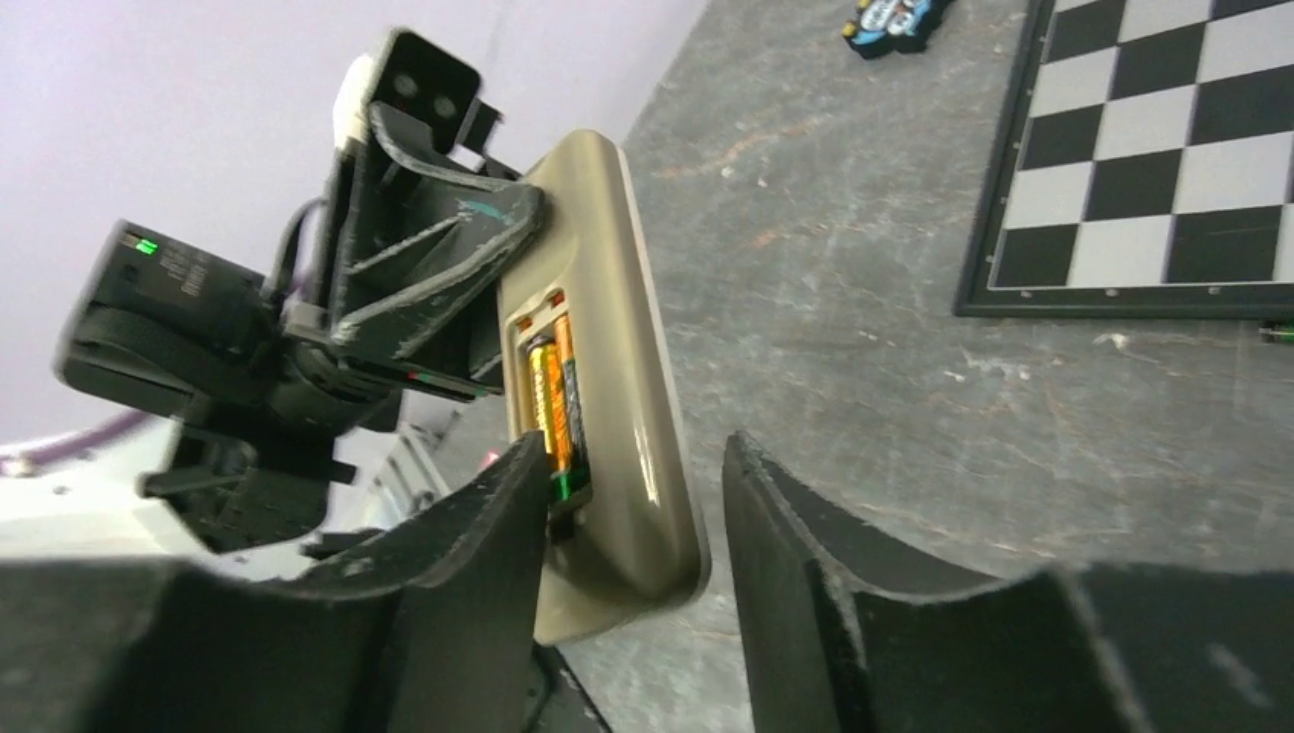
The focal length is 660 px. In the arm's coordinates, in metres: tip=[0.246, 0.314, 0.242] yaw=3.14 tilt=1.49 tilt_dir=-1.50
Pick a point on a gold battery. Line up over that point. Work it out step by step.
Gold battery: at (545, 367)
Where the gripper would land: (636, 442)
Gap right in the picture ≈ -0.018 m
Gap up in the picture ≈ 0.022 m
Picture right, in the arm's axes = (cos(yaw), sin(yaw)) = (cos(3.14), sin(3.14)) = (-1.000, 0.002)
Picture up, in the arm's axes = (-sin(yaw), cos(yaw)) = (-0.002, -1.000)
Move = gap right * picture right + gap up * picture up = -0.018 * (-1.000, 0.002) + 0.022 * (-0.002, -1.000) = (0.018, -0.022) m
Target = tip + move = (0.246, 0.314) + (0.018, -0.022) = (0.264, 0.292) m
Distance to move = sqrt(0.018^2 + (-0.022)^2) = 0.028 m
Lined up to begin with (within 0.02 m)? 0.028 >= 0.02, so no
